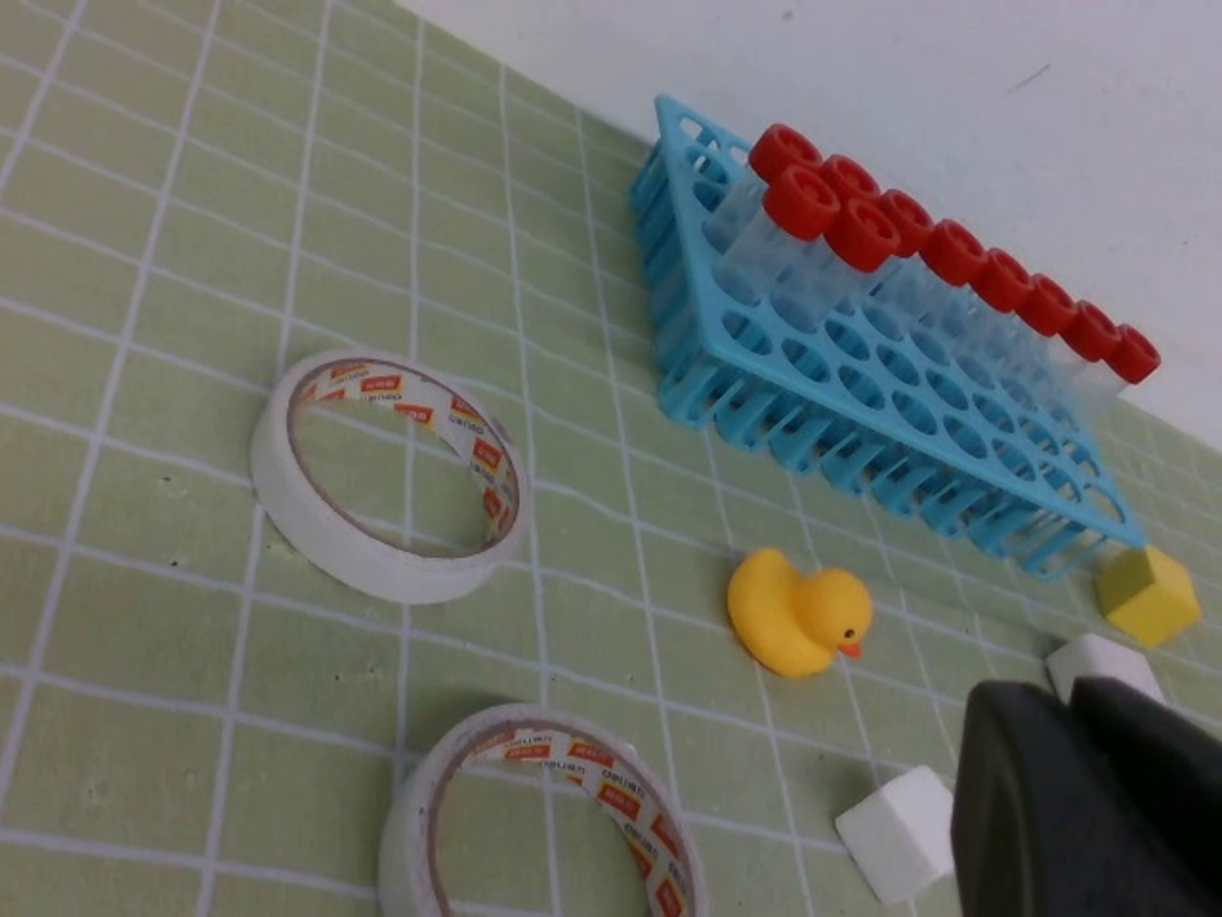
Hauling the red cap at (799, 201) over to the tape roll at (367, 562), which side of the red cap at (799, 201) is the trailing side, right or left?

Right

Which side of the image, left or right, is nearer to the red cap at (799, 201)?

Right

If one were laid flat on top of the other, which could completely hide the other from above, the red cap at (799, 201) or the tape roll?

The tape roll

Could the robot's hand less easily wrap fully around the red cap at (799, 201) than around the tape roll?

No

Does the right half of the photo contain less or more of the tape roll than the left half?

Less

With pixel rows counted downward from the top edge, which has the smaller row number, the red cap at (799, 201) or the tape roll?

The red cap

